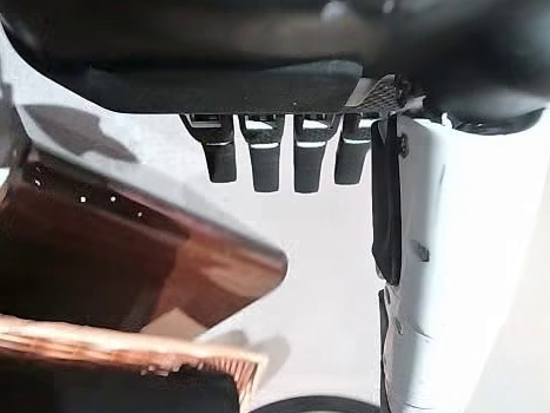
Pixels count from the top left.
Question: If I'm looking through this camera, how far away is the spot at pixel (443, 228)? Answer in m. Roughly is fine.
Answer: Around 0.07 metres.

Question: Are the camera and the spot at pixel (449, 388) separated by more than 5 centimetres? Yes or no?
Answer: Yes.

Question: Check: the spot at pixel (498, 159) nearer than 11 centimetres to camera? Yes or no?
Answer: Yes.

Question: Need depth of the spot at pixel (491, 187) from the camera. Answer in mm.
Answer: Around 65 millimetres.

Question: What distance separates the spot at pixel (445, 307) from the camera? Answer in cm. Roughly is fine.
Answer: Around 8 centimetres.

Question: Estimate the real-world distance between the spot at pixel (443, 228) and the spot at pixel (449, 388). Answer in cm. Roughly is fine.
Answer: Around 5 centimetres.

